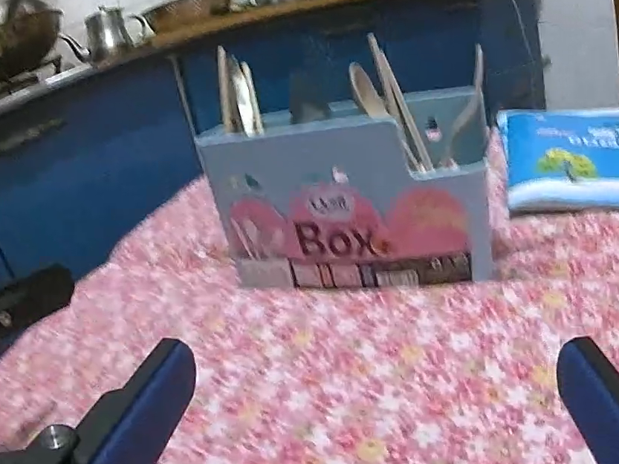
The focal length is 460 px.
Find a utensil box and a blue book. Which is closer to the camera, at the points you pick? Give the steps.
Utensil box: at (320, 205), depth ≈ 27.7 cm
Blue book: at (568, 158), depth ≈ 39.9 cm
Comparison: 27.7 < 39.9
Closer to the camera: utensil box
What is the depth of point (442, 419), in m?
0.188
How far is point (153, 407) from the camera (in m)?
0.083
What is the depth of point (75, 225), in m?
0.597
